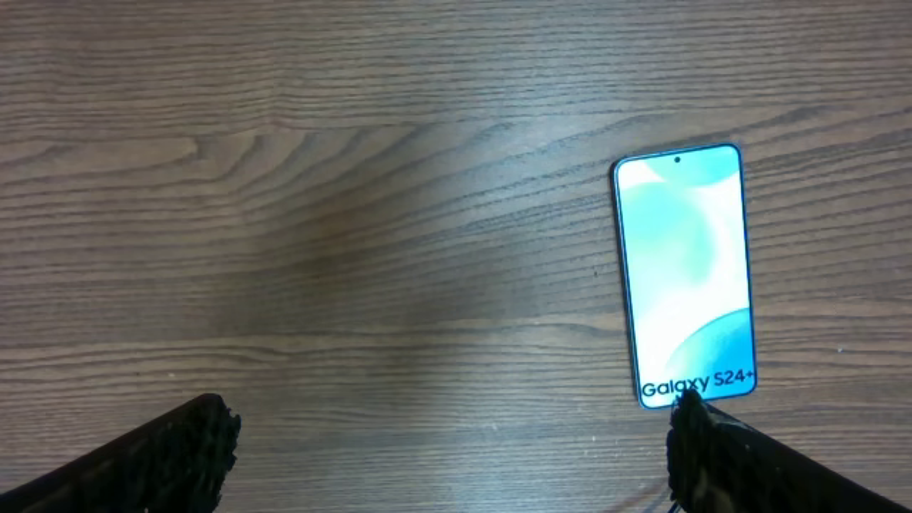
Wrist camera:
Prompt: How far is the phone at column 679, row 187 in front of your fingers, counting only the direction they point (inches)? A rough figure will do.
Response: approximately 8 in

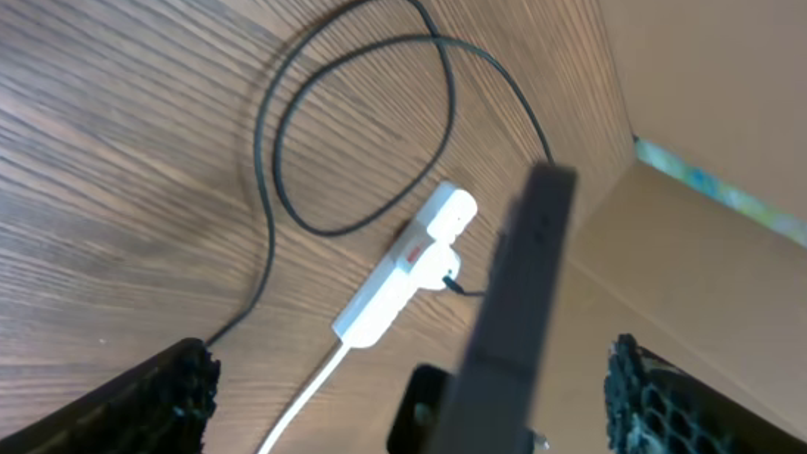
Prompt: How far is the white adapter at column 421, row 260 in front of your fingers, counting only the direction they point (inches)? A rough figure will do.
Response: approximately 13 in

